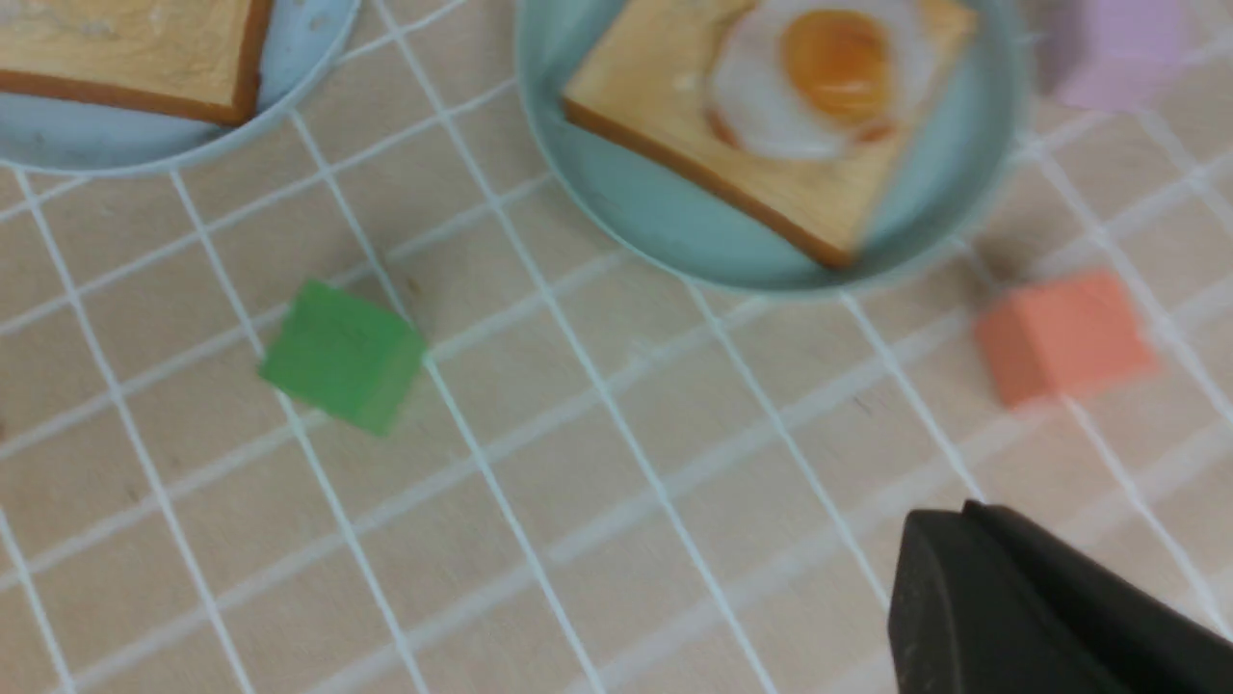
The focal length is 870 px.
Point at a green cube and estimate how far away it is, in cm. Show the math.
Location: (343, 358)
Edges: (281, 326), (412, 386)
Apparent size = sqrt((412 - 281)^2 + (386 - 326)^2) = 144 px
Real size: about 4.6 cm
Depth = focal length * real size / apparent size = 870 * 4.6 / 144 = 27.8 cm
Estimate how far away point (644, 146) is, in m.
0.326
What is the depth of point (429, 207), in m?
0.329
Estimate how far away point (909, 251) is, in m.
0.321
